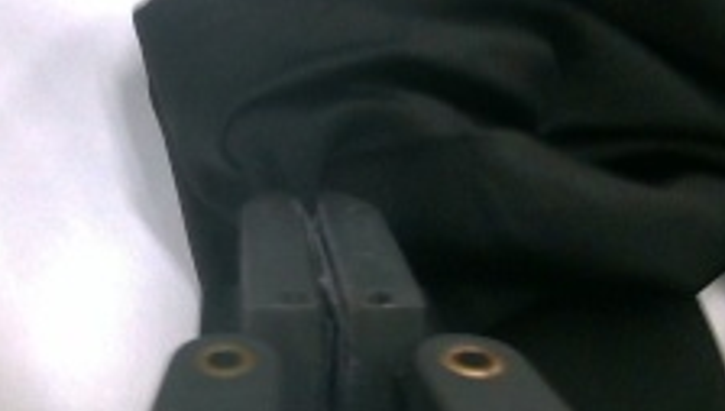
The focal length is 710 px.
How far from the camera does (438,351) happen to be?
74mm

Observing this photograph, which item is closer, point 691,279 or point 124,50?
point 691,279

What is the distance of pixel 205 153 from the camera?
13.0 centimetres

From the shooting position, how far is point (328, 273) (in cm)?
8.7

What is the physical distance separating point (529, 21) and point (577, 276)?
5.5 cm

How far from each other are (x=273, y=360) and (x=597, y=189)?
0.062 m

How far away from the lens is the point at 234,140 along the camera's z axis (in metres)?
0.132

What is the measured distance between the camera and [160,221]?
13.4 cm

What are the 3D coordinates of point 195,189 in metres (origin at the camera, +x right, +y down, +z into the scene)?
(-0.031, -0.003, 0.128)

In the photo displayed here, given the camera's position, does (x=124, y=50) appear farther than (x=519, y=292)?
Yes

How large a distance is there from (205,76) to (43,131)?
0.038 meters

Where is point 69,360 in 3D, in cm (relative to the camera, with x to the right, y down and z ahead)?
(-5.3, 2.8, 12.0)

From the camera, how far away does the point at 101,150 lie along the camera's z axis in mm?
144

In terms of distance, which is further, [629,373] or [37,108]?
[37,108]

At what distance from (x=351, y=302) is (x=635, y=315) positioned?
0.195 feet

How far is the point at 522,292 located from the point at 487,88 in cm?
3.9

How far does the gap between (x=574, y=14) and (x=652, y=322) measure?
0.190ft

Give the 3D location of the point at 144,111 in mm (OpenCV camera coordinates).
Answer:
(-48, -21, 150)

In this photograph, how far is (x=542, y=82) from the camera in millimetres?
143

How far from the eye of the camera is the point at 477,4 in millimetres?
146

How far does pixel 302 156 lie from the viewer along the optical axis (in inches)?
4.93
